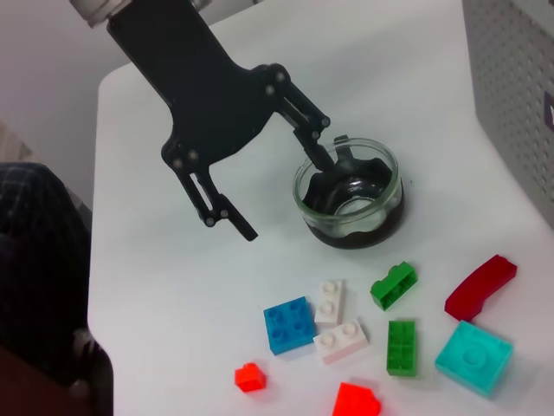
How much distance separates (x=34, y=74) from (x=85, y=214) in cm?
67.7

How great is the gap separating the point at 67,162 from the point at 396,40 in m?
0.545

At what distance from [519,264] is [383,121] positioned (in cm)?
17.6

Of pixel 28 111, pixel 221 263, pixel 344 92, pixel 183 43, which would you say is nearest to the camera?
pixel 183 43

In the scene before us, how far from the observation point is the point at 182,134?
291 mm

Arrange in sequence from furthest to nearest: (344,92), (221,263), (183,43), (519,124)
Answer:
1. (344,92)
2. (221,263)
3. (519,124)
4. (183,43)

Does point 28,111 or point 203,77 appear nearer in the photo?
point 203,77

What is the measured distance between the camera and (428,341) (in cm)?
32.1

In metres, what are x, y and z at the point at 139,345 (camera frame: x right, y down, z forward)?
(-0.107, 0.102, 0.397)

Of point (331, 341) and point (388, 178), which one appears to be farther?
point (388, 178)

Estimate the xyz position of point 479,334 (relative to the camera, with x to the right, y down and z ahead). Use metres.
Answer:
(0.112, 0.071, 0.302)

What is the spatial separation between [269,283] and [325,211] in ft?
0.226

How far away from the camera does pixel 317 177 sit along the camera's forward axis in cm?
39.3

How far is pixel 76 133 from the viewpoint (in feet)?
2.574

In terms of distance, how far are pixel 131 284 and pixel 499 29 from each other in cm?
32.9

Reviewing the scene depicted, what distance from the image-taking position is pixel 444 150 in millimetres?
409

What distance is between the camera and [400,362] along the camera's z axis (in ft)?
1.012

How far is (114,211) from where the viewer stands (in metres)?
0.508

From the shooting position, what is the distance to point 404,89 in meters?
0.469

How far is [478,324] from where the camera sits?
1.040 ft

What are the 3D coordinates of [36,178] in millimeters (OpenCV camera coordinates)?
(-527, -69, 1137)

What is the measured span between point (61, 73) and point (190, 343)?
491 millimetres

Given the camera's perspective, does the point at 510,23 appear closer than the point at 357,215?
Yes
